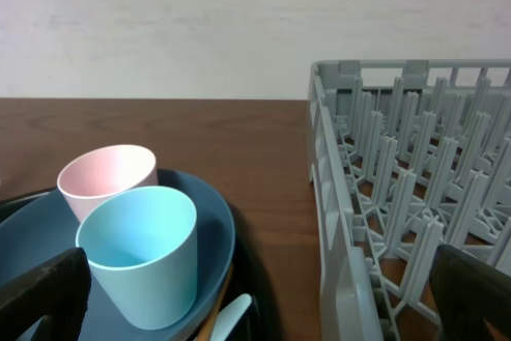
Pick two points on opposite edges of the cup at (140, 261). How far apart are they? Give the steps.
Actual size ≈ 6.4 cm
Edges: (101, 284), (196, 229)
Apparent size = √((196 − 101)² + (284 − 229)²) = 110 px
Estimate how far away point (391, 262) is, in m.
0.29
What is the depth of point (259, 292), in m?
0.26
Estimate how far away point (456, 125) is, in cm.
45.0
